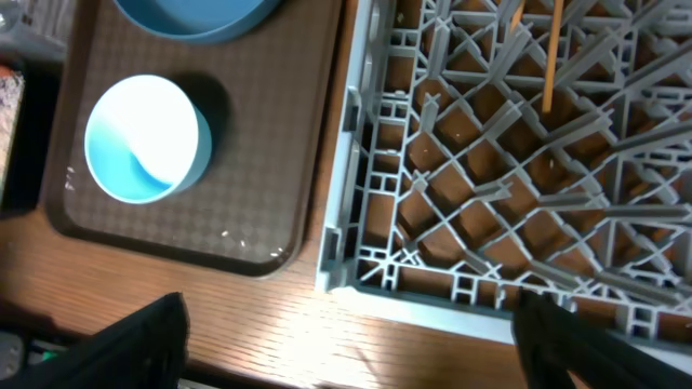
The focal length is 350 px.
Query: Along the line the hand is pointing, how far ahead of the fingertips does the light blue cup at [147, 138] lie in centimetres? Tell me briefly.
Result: About 28.3 centimetres along the axis.
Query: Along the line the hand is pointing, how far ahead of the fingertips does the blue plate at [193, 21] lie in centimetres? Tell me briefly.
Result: About 33.9 centimetres along the axis.
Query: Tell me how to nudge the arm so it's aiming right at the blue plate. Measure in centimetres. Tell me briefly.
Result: Move 16.1 centimetres left and 8.4 centimetres up.
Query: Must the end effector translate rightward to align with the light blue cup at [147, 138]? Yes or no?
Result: no
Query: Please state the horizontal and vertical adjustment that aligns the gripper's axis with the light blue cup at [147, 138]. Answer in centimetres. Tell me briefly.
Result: You'd move 20.7 centimetres left and 2.9 centimetres down.
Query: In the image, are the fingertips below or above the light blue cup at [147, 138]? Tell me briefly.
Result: The fingertips appear below the light blue cup at [147, 138] in the image.
